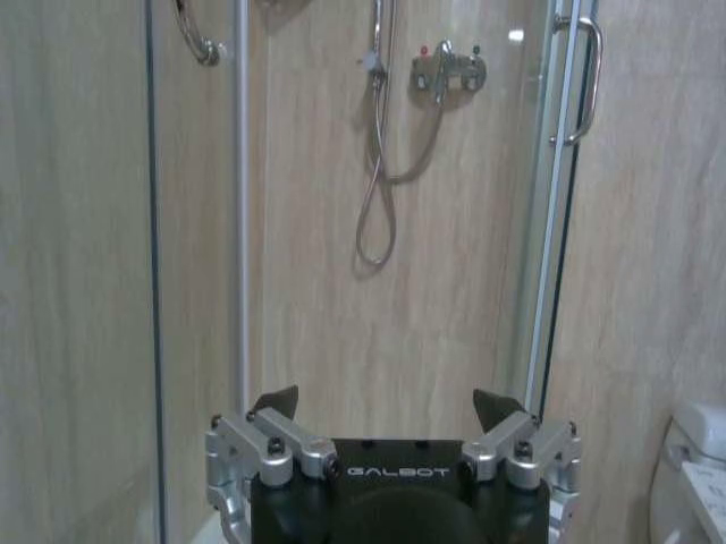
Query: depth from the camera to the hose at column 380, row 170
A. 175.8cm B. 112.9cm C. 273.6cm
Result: B
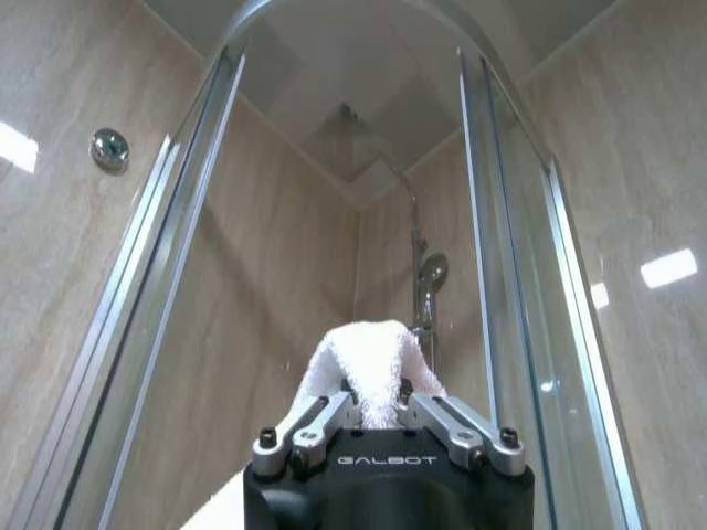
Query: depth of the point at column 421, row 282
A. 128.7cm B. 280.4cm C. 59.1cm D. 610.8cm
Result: A
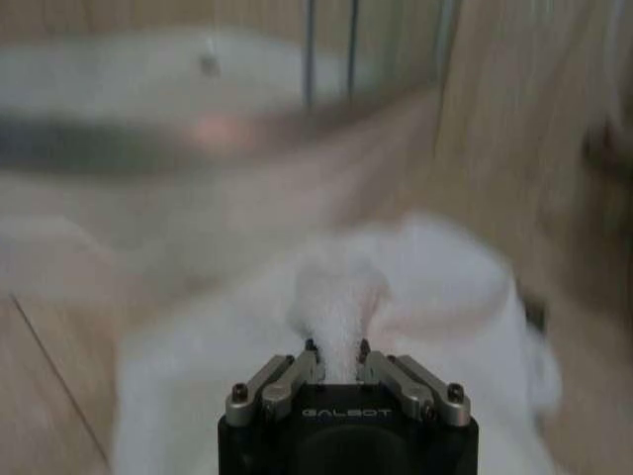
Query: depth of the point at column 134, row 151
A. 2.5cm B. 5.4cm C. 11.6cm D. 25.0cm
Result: D
